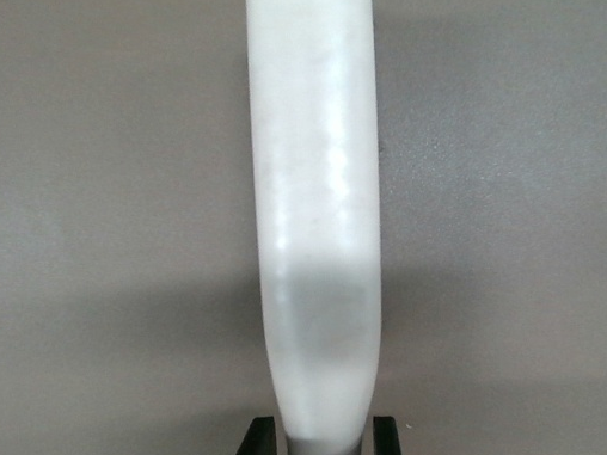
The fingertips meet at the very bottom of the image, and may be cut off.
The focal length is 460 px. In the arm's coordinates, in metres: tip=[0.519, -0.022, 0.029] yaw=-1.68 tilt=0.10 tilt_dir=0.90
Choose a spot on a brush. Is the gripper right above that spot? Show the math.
Brush: pixel (314, 226)
Going straight down, the gripper lands at: (322, 442)
Offset right in the image: about 0.003 m
Offset up in the image: about 0.075 m
Image right, in the arm's axes = (cos(yaw), sin(yaw)) = (cos(-1.68), sin(-1.68)) = (-0.109, -0.994)
Image up, in the arm's axes = (-sin(yaw), cos(yaw)) = (0.994, -0.109)
Move = offset right * image right + offset up * image up = 0.003 * (-0.109, -0.994) + 0.075 * (0.994, -0.109) = (0.074, -0.011) m
Target = tip + move = (0.519, -0.022) + (0.074, -0.011) = (0.593, -0.033) m
Distance to move = sqrt(0.074^2 + (-0.011)^2) = 0.075 m
Lined up (within 0.02 m)? 0.075 >= 0.02, so no
